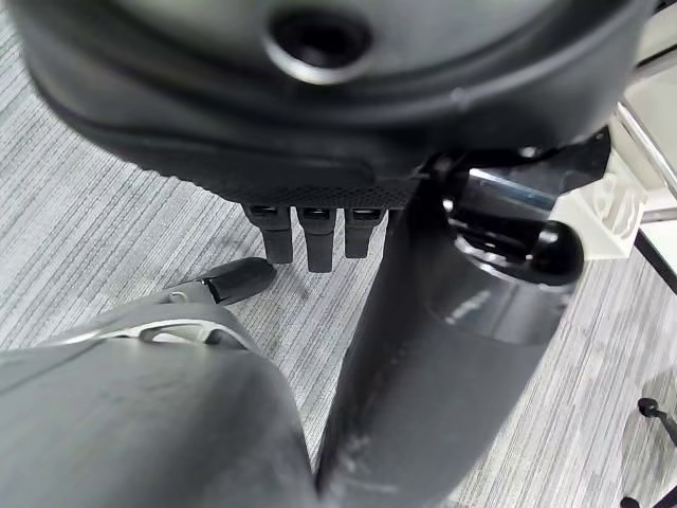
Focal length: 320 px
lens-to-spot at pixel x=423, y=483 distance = 8 cm
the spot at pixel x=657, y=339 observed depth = 106 cm
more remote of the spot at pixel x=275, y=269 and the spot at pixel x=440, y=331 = The spot at pixel x=275, y=269
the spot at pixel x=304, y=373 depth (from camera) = 63 cm
